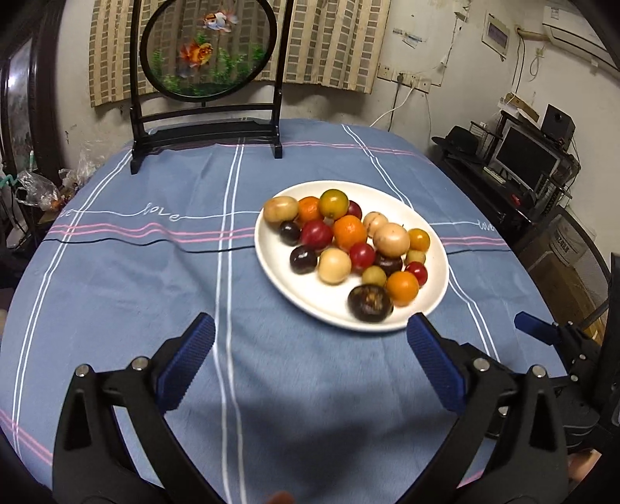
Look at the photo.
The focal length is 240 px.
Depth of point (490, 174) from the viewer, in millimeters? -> 913
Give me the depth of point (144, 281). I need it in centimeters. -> 22.8
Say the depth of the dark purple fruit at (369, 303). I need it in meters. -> 0.224
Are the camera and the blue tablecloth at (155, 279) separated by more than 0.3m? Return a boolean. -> False
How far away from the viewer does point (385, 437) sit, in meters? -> 0.153
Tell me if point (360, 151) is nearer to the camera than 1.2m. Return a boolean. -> True
